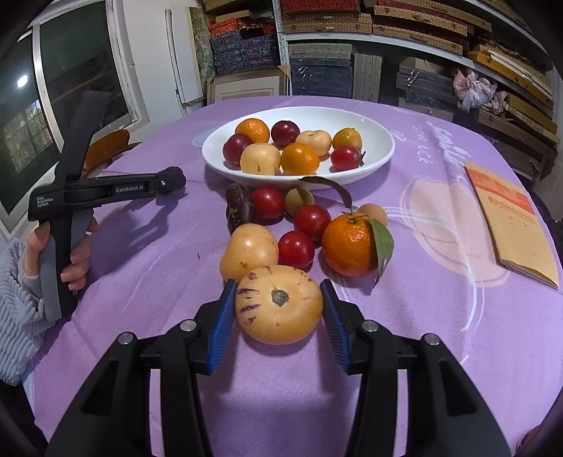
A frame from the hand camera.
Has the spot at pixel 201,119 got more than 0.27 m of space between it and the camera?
yes

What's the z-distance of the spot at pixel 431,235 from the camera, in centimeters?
Estimated at 16.4 cm.

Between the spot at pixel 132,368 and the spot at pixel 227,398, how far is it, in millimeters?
Just about 75 mm.

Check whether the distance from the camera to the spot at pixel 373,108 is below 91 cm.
yes

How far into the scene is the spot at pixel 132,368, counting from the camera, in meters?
Approximately 0.049 m.

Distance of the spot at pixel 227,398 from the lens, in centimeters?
Estimated at 9.8 cm.

